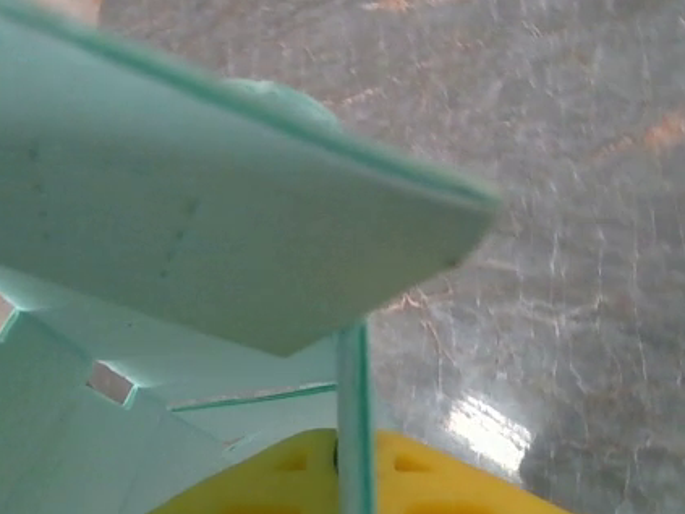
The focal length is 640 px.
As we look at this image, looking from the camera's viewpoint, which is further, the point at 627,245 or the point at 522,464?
the point at 522,464

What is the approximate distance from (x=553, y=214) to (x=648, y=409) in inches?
3.52

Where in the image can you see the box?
[157,214]

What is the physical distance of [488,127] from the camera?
303 millimetres

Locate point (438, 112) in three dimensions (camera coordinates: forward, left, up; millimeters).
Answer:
(323, -49, 75)

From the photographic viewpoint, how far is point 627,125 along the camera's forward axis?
0.26 meters

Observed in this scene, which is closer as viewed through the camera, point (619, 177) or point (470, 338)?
point (619, 177)

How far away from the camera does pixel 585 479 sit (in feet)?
0.90

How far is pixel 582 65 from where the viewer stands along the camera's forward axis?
0.879 feet

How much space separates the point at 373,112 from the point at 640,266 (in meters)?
0.17

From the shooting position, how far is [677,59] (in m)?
0.24

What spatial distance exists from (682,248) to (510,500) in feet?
0.69

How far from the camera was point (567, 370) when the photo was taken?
278 mm

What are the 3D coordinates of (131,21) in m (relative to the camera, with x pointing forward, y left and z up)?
(0.555, 0.187, 0.209)

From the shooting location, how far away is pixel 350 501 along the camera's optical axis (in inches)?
2.76

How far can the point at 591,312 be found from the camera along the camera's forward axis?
0.883 feet

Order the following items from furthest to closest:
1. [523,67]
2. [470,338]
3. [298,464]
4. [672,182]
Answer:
[470,338] → [523,67] → [672,182] → [298,464]

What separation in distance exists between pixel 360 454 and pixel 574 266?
223 millimetres
